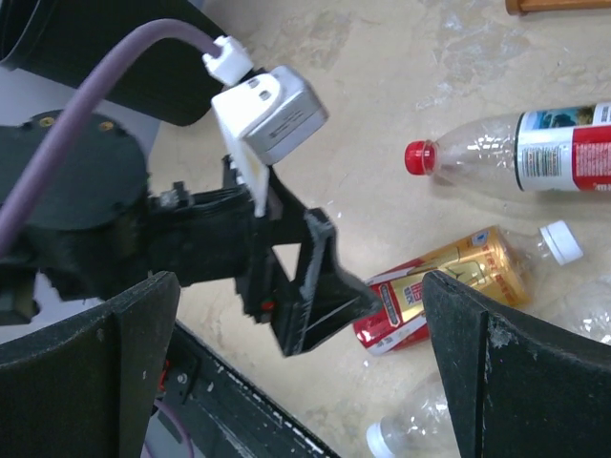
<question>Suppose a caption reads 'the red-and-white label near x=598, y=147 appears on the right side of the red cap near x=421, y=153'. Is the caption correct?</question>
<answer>Yes.</answer>
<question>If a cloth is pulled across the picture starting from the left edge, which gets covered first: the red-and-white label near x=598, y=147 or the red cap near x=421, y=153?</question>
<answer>The red cap.</answer>
